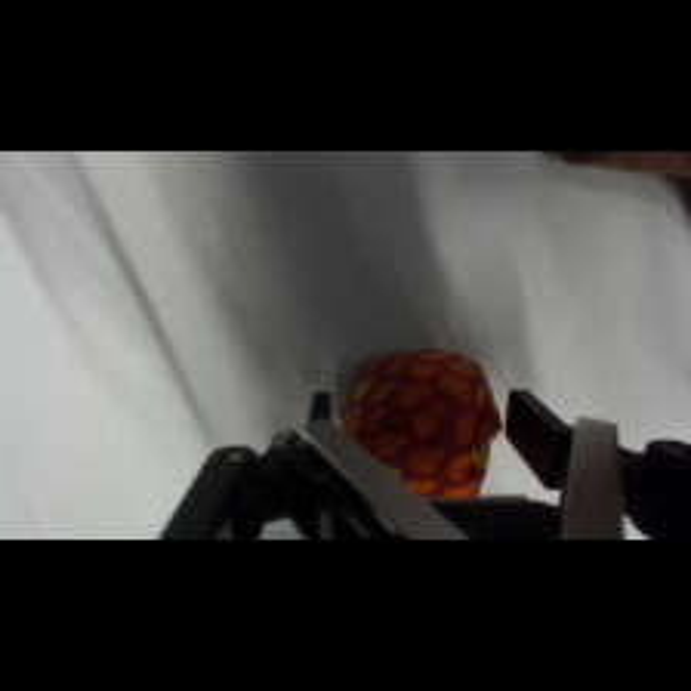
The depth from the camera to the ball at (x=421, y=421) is 141 mm.
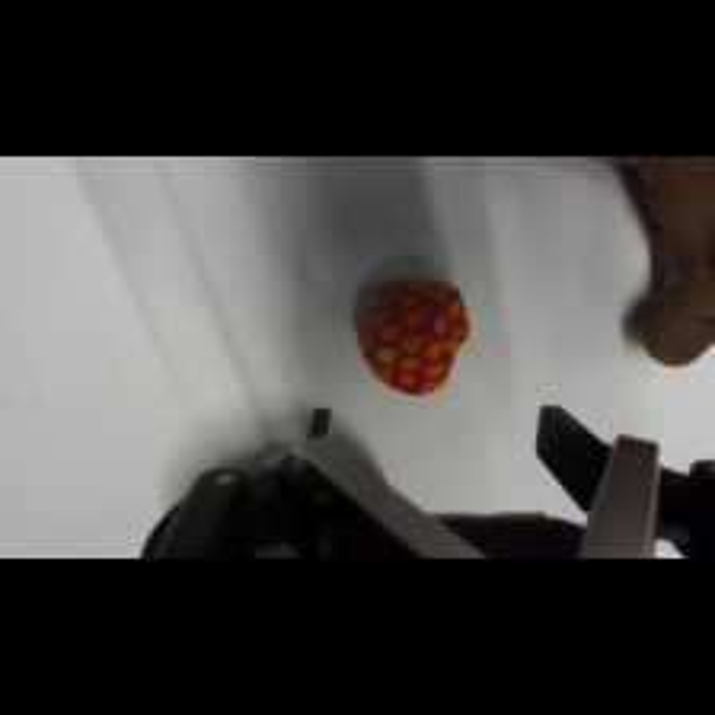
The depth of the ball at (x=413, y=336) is 217 mm.
